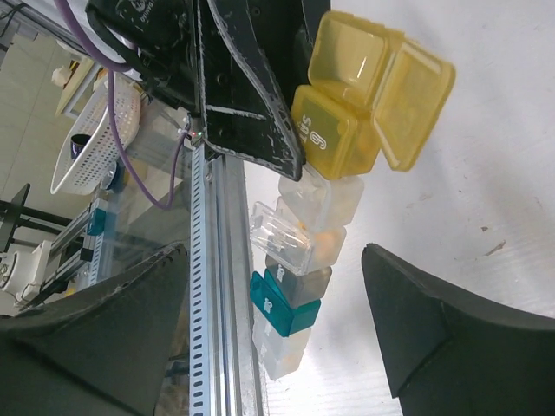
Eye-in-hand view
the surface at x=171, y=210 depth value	587 mm
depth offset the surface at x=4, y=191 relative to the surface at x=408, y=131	2096 mm
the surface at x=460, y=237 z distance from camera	252 mm
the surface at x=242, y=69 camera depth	163 mm
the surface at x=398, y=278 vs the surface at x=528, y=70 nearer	the surface at x=398, y=278
